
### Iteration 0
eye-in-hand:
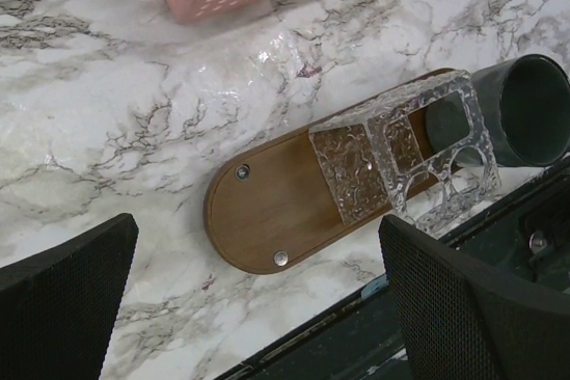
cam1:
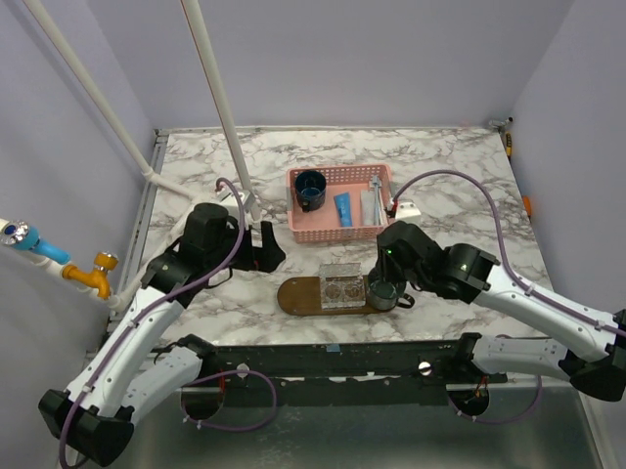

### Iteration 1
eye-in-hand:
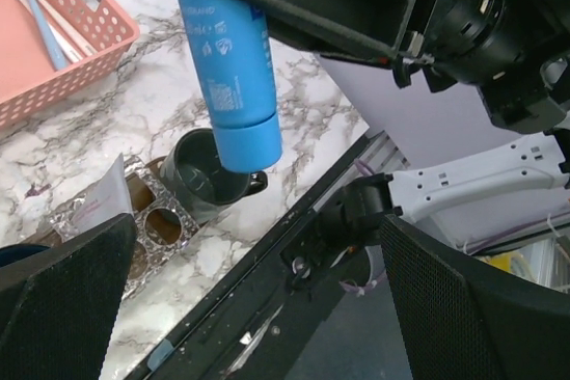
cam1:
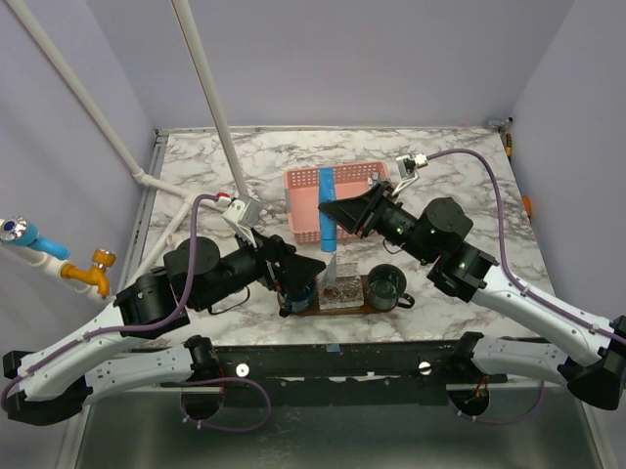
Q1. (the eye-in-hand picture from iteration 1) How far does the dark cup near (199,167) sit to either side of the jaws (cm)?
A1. 8.7 centimeters to the left.

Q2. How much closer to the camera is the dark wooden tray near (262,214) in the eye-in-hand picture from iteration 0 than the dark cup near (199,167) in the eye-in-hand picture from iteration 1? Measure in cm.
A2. 18.3 centimeters.

